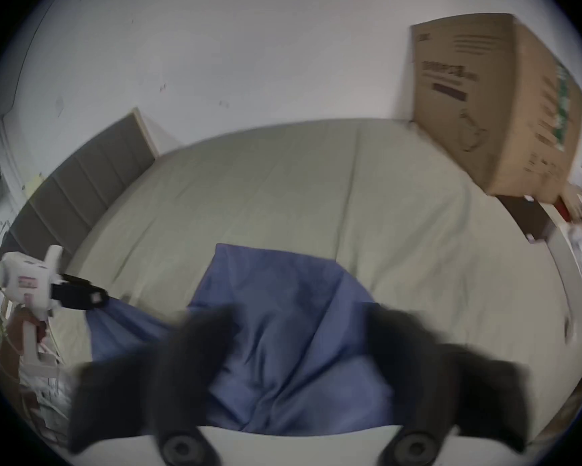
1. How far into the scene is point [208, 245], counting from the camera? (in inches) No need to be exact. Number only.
15
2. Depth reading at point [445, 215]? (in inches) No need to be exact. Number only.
12
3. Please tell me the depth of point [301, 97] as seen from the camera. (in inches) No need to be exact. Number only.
28
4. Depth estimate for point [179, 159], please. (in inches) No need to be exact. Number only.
34
